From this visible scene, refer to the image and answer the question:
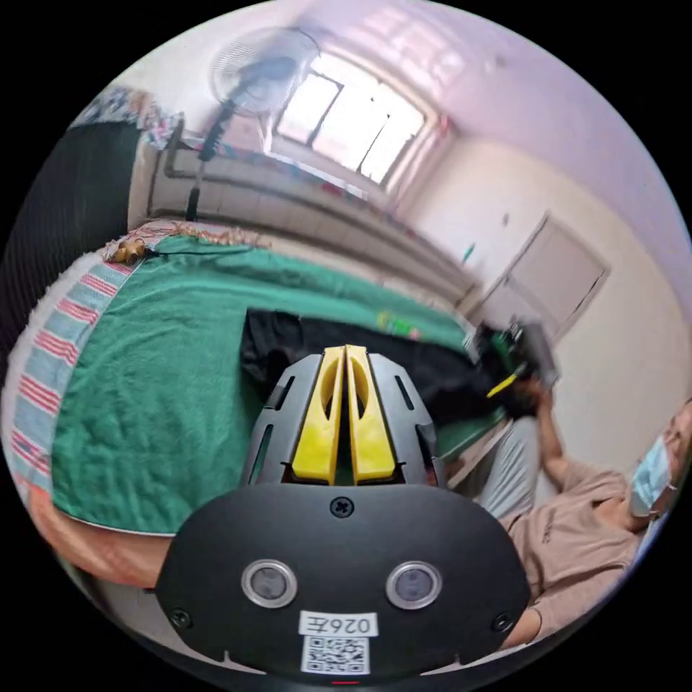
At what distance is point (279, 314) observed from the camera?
0.475m

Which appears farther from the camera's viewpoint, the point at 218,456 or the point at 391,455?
the point at 218,456

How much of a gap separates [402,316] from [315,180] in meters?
1.078

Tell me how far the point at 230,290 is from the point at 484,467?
37.61 inches

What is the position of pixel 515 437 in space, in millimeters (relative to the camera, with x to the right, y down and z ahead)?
(525, 271, 474)

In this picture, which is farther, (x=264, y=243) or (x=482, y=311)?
(x=482, y=311)

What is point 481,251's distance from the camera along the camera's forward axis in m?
2.513

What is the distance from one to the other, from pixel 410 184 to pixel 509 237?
6.684 ft

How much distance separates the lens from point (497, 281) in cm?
239.3

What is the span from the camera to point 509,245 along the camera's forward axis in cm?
215.5

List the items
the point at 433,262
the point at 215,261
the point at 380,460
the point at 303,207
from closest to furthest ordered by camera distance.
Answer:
the point at 380,460 < the point at 215,261 < the point at 303,207 < the point at 433,262

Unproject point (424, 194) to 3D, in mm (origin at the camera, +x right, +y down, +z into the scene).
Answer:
(1478, -3034, 3088)

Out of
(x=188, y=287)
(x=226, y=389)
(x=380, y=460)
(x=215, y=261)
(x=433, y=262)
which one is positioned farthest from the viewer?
(x=433, y=262)

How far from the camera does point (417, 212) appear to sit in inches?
128.49

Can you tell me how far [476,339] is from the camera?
1.106 metres

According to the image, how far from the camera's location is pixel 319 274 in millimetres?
741

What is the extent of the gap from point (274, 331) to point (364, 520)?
0.431 m

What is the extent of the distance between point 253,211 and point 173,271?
0.979m

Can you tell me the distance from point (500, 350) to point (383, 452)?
1.139 meters

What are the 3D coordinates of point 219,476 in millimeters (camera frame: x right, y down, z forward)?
(-172, 166, 208)

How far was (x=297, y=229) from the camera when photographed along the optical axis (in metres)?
1.298

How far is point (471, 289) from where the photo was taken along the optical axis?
271.7cm

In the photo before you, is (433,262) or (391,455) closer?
(391,455)
